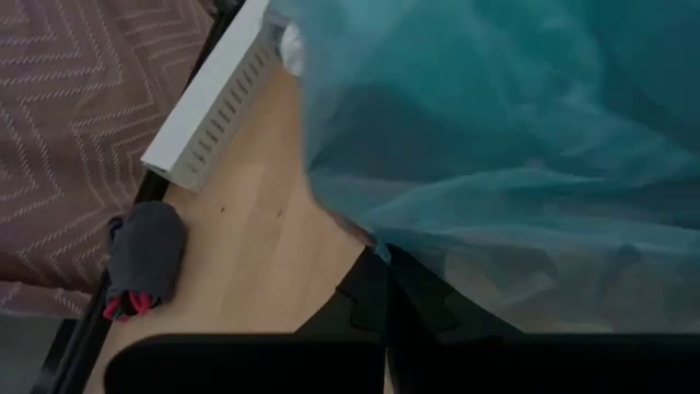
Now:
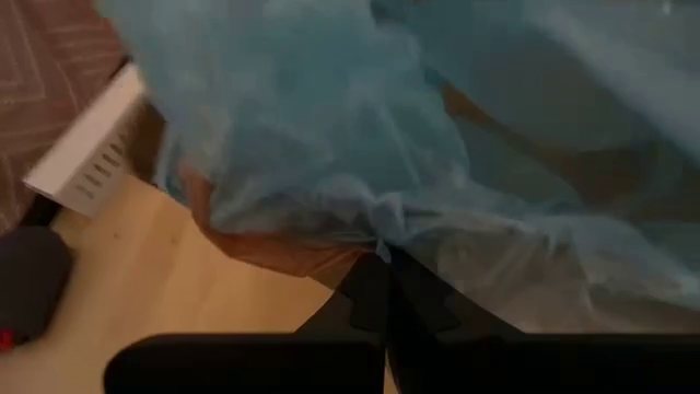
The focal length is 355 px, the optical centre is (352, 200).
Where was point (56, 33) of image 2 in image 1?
[128, 19]
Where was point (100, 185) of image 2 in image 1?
[203, 161]
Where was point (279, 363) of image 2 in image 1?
on the gripper
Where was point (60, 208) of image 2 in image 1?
[168, 184]
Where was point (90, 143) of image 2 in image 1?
[194, 121]
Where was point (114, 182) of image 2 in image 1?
[215, 158]
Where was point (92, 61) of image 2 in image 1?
[159, 45]
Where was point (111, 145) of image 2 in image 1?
[212, 121]
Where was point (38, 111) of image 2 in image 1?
[118, 95]
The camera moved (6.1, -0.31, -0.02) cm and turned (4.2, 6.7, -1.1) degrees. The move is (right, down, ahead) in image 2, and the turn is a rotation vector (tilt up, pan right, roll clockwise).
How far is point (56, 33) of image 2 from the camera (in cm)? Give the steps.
Same point in image 1: (128, 19)
Lens distortion: small
With the camera's turn undone = (128, 19) rotated by (-4.2, -6.7, 1.1) degrees = (78, 32)
Shift in x = 78 − 56 = 22 px
Pixels from centre = 78 − 352 = -274 px
Depth = (focal length × move right − pixels from centre × move ahead) ÷ shift = (355 × 6.1 − (-274) × (-0.02)) ÷ 22 = (2165.5 − 5.48) ÷ 22 = 2160.02 ÷ 22 = 98.2 cm
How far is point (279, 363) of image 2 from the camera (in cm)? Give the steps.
Same point in image 1: it moves with the camera, so can't triangulate
Depth ≈ 3.5 cm
